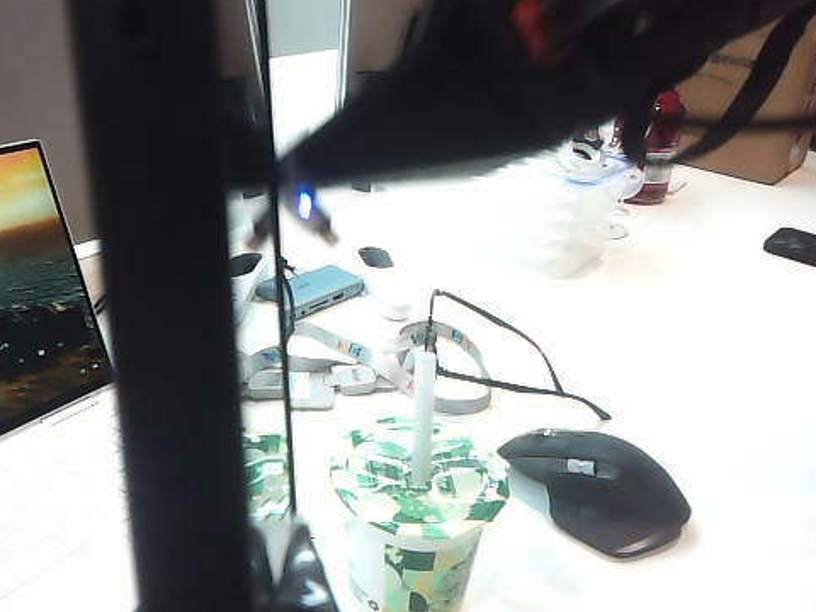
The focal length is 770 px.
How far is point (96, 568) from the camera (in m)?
0.442
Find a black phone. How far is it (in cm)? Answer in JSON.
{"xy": [811, 250], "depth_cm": 91.5}
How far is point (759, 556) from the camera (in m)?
0.481
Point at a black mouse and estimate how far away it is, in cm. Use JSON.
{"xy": [600, 488], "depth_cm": 48.5}
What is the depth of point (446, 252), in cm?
88.5
